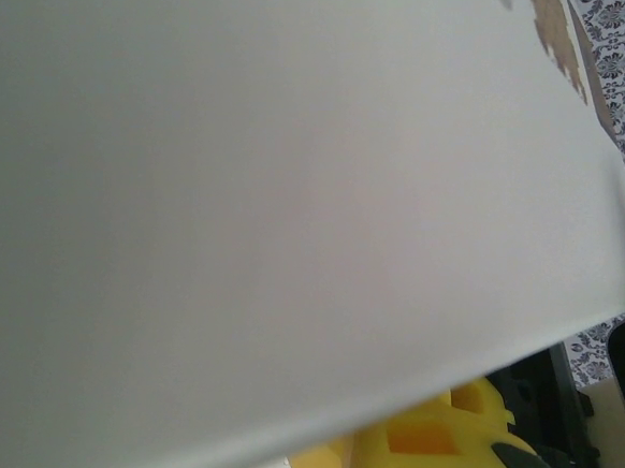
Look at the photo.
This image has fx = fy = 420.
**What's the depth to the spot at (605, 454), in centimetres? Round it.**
Approximately 13 cm.

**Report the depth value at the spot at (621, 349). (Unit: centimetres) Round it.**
Depth: 12 cm.

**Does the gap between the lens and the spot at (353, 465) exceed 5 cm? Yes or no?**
yes

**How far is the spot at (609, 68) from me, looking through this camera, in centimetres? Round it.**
Somewhere near 55 cm.

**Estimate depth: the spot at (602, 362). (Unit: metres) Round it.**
I'd estimate 0.60 m.

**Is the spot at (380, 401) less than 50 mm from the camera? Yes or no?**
no

